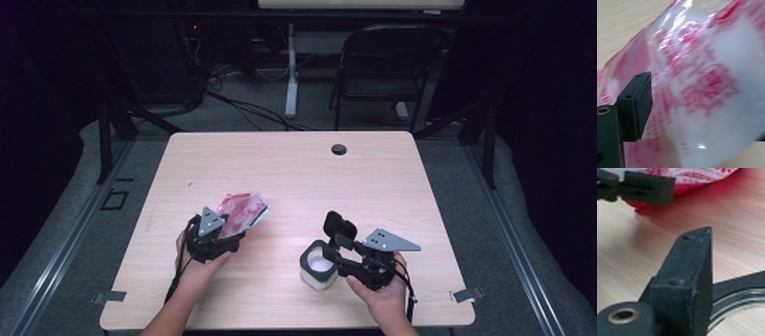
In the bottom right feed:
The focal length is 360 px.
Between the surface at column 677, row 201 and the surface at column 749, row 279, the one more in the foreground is the surface at column 749, row 279.
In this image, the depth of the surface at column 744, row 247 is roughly 30.5 cm.
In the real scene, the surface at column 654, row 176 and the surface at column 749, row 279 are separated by 14.8 cm, point to point.
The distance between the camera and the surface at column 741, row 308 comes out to 16.7 cm.
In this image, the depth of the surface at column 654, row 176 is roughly 28.1 cm.
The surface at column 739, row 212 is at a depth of 34.6 cm.
